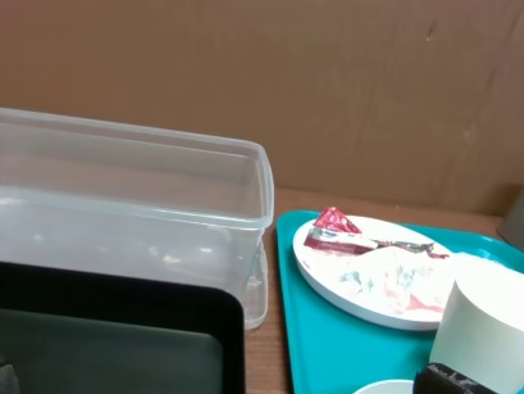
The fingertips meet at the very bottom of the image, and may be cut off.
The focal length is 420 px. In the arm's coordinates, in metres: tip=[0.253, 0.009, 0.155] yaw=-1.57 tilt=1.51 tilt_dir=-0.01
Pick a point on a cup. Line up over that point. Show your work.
Cup: at (499, 335)
Going straight down, the gripper lands: below the image
Error right in the image ≈ 0.193 m
Error up in the image ≈ 0.130 m
Image right, in the arm's axes = (cos(yaw), sin(yaw)) = (cos(-1.57), sin(-1.57)) = (0.001, -1.000)
Image up, in the arm's axes = (-sin(yaw), cos(yaw)) = (1.000, 0.001)
Move = error right × image right + error up × image up = 0.193 × (0.001, -1.000) + 0.130 × (1.000, 0.001) = (0.130, -0.193) m
New position = tip + move = (0.253, 0.009) + (0.130, -0.193) = (0.383, -0.184) m
Distance to move = √(0.130² + (-0.193)²) = 0.233 m
Lined up already (within 0.02 m)? 0.233 ≥ 0.02, so no
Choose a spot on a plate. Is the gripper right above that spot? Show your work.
Plate: at (337, 293)
Going straight down, the gripper lands: below the image
Error right in the image ≈ 0.127 m
Error up in the image ≈ 0.231 m
Image right, in the arm's axes = (cos(yaw), sin(yaw)) = (cos(-1.57), sin(-1.57)) = (0.001, -1.000)
Image up, in the arm's axes = (-sin(yaw), cos(yaw)) = (1.000, 0.001)
Move = error right × image right + error up × image up = 0.127 × (0.001, -1.000) + 0.231 × (1.000, 0.001) = (0.231, -0.127) m
New position = tip + move = (0.253, 0.009) + (0.231, -0.127) = (0.484, -0.118) m
Distance to move = √(0.231² + (-0.127)²) = 0.264 m
Lined up (within 0.02 m)? 0.264 ≥ 0.02, so no
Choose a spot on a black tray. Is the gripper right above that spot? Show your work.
Black tray: at (26, 359)
Going straight down, the gripper lands: below the image
Error right in the image ≈ -0.114 m
Error up in the image ≈ 0.143 m
Image right, in the arm's axes = (cos(yaw), sin(yaw)) = (cos(-1.57), sin(-1.57)) = (0.001, -1.000)
Image up, in the arm's axes = (-sin(yaw), cos(yaw)) = (1.000, 0.001)
Move = error right × image right + error up × image up = -0.114 × (0.001, -1.000) + 0.143 × (1.000, 0.001) = (0.143, 0.114) m
New position = tip + move = (0.253, 0.009) + (0.143, 0.114) = (0.396, 0.123) m
Distance to move = √(0.143² + 0.114²) = 0.183 m
Lined up (within 0.02 m)? 0.183 ≥ 0.02, so no
